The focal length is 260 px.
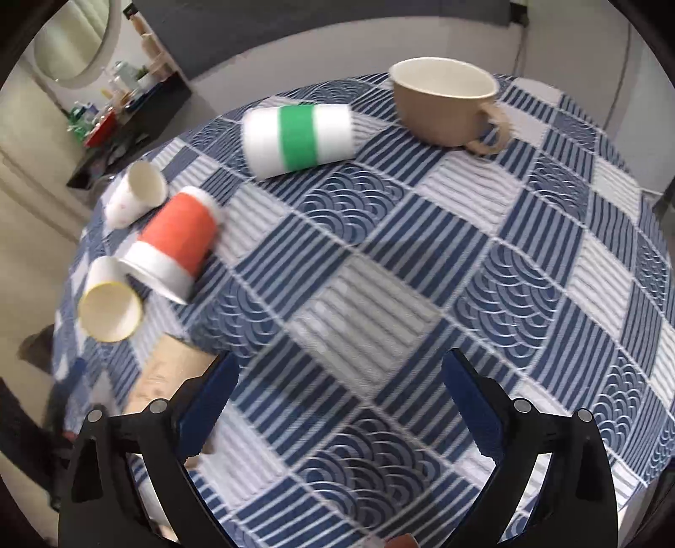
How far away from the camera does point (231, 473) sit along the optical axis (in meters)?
0.147

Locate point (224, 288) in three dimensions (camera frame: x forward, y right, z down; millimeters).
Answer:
(209, -97, 7)

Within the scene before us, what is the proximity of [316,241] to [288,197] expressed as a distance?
6.1cm

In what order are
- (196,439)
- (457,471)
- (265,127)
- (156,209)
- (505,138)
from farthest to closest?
(156,209)
(265,127)
(505,138)
(457,471)
(196,439)

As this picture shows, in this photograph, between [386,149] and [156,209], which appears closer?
[386,149]

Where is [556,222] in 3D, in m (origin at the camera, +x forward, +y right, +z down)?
(0.160, 0.190, -0.050)

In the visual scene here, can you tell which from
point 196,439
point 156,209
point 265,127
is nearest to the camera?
point 196,439

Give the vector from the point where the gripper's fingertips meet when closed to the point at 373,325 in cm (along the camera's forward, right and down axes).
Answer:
(4.0, 2.3, -0.7)

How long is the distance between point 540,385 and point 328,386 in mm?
146

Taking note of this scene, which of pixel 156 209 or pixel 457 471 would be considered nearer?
pixel 457 471

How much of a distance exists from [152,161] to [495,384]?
1.862ft

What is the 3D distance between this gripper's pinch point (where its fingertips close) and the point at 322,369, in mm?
44

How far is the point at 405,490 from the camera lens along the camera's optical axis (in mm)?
121

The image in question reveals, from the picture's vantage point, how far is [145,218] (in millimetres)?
295

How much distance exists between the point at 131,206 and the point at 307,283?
10.71 inches

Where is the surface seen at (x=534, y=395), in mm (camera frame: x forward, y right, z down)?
(122, 132, 77)

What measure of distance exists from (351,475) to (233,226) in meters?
0.231

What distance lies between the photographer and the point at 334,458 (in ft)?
0.460

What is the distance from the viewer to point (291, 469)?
142mm

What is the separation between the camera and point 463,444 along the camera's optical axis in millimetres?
125

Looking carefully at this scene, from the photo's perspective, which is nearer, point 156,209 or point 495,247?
point 495,247

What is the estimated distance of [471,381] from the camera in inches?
3.26

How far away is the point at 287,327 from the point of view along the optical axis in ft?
0.600

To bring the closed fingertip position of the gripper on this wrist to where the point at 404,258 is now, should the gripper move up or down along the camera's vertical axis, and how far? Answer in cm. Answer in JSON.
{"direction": "up", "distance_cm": 5.2}

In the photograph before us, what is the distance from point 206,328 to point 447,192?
0.233m

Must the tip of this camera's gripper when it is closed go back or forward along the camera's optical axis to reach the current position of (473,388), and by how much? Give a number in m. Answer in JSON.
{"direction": "back", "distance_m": 0.048}

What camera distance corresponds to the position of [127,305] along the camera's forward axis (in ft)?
0.715
